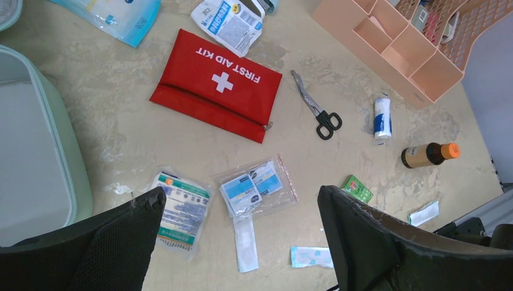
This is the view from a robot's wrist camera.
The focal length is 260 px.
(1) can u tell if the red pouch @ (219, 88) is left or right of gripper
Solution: Left!
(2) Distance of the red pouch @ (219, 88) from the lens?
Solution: It's roughly 41.5 cm from the lens.
